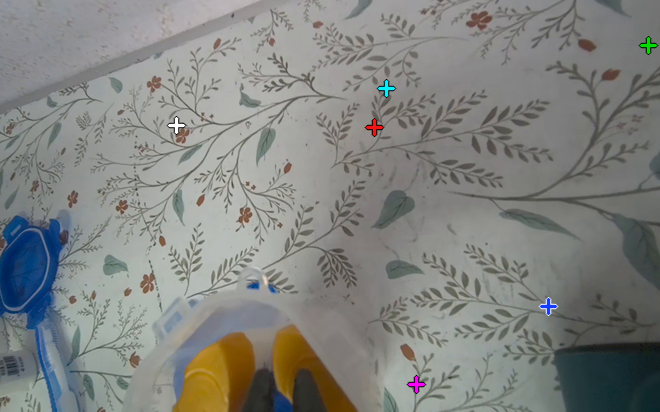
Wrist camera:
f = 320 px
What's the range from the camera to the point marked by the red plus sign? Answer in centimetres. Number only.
25.1
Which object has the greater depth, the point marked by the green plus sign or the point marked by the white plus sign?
point marked by the white plus sign
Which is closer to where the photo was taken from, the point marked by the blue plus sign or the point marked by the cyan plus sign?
point marked by the blue plus sign
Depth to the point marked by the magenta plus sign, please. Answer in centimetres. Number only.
20.6
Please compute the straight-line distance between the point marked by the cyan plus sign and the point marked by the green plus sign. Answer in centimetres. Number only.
15.2
